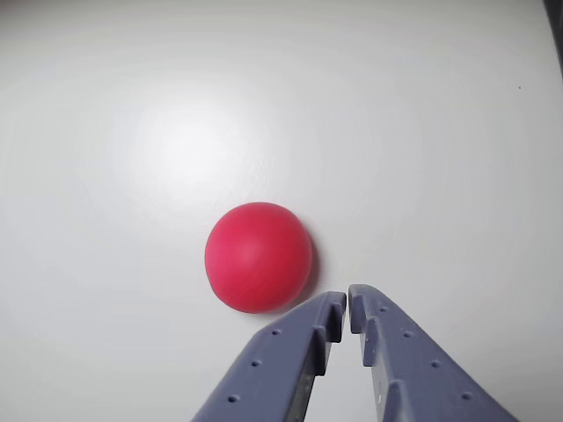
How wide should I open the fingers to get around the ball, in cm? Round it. 6 centimeters
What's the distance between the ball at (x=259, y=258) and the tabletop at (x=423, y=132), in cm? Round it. 14 centimeters
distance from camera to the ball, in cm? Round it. 23 centimeters
